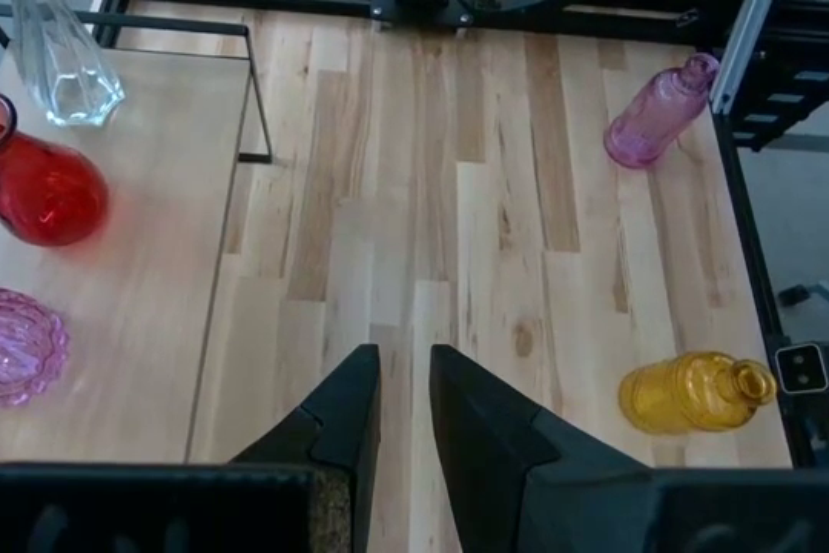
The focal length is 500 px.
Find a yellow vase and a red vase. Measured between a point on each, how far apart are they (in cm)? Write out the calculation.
Yellow vase: pixel (702, 390), depth: about 38.3 cm
Red vase: pixel (43, 182), depth: about 30.3 cm
Gap across the image: about 48.2 cm
Depth gap = 38.3 - 30.3 = 8.0 cm
Distance = sqrt(gap across the image^2 + depth gap^2) = sqrt(48.2^2 + 8.0^2) = 48.9 cm
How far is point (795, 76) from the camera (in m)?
0.672
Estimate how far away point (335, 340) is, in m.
0.482
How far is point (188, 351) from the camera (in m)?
0.324
